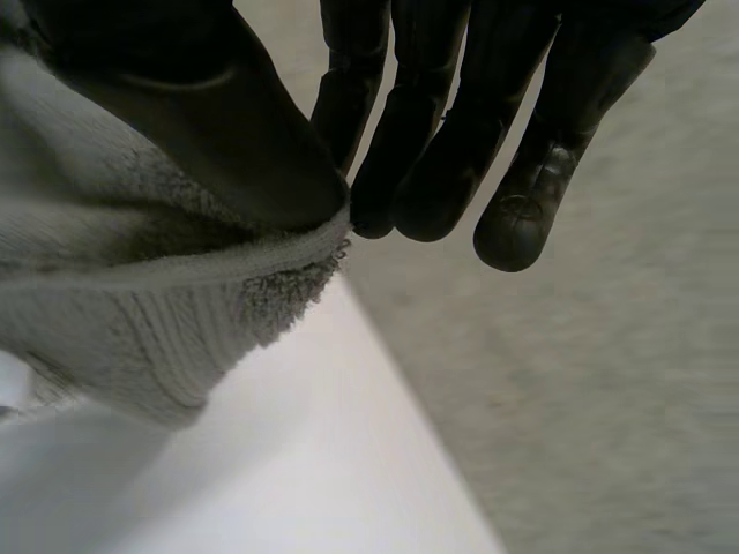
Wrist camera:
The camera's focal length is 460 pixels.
How far off is the spot at (425, 439) from whoever took this picture in mm?
=> 679 mm.
Distance of the spot at (471, 537) relative to the spot at (612, 341) in mm?
=> 334 mm.
Looking at this photo, is the spot at (424, 411) or the spot at (588, 170) farther from where the picture was taken?
=> The spot at (424, 411).
Please compare the spot at (386, 269) and the spot at (701, 54) and say which is nearer to the camera.
=> The spot at (701, 54).
